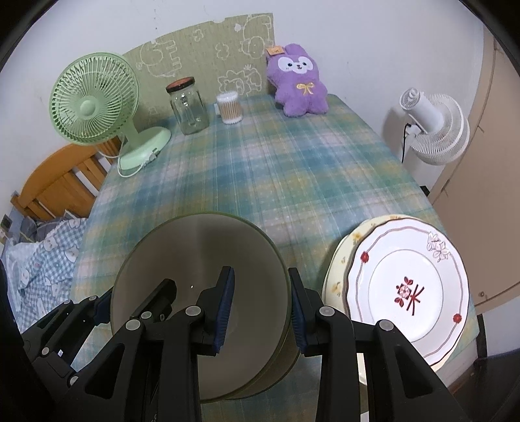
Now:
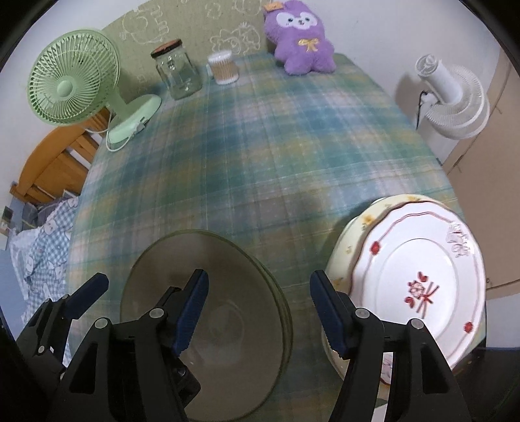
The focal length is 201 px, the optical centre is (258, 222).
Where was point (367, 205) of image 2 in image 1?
[356, 226]
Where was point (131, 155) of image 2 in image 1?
[144, 182]
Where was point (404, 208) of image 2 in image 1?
[386, 225]
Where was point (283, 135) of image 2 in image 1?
[284, 171]
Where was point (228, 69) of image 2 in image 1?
[234, 110]
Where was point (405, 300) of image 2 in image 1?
[395, 301]
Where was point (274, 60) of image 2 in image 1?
[274, 102]
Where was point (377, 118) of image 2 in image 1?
[365, 154]
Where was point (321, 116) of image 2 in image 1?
[316, 154]
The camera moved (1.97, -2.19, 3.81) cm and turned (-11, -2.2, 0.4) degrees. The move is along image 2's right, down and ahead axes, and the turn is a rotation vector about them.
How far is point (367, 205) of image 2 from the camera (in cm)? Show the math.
In image 1: (356, 226)
Lens distortion: too large to triangulate
Estimated depth ≈ 21.3 cm
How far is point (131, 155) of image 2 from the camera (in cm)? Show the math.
In image 1: (144, 182)
Lens distortion: too large to triangulate
Estimated depth ≈ 32.9 cm
